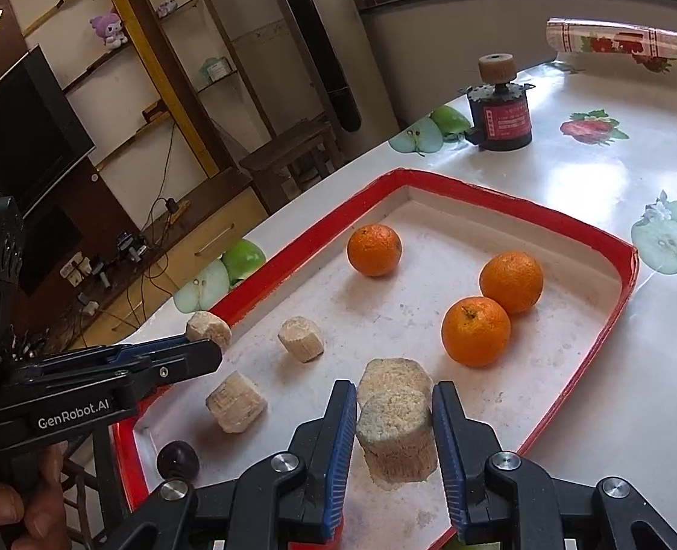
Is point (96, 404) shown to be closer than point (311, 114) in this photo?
Yes

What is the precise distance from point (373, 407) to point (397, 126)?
2121 millimetres

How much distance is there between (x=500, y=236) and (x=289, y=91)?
203.9 cm

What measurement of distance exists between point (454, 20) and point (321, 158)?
3.022ft

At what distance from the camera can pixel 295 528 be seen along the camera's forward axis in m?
0.064

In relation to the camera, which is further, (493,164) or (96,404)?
(493,164)

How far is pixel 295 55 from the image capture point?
6.024 ft

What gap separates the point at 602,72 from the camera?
0.373m

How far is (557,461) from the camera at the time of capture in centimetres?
12.8

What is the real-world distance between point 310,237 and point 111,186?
1952mm

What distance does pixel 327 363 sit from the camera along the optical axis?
21.8 centimetres

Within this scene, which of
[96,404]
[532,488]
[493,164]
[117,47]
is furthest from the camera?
[117,47]

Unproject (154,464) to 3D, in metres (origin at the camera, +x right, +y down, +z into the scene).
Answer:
(-0.135, 0.128, 0.213)

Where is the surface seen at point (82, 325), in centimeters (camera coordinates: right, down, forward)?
(-125.7, 21.6, 147.8)

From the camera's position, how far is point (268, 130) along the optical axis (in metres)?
1.914

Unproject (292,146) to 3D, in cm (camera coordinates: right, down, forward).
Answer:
(-20.5, -53.9, 149.3)

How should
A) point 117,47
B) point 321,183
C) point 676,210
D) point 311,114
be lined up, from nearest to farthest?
point 676,210
point 321,183
point 117,47
point 311,114

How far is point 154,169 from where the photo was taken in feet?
5.961

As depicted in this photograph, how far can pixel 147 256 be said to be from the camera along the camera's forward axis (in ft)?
5.310

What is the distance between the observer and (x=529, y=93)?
39.2 cm

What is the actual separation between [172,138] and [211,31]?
0.615 m

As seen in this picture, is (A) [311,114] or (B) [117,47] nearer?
(B) [117,47]

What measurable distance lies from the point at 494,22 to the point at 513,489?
5.480 ft
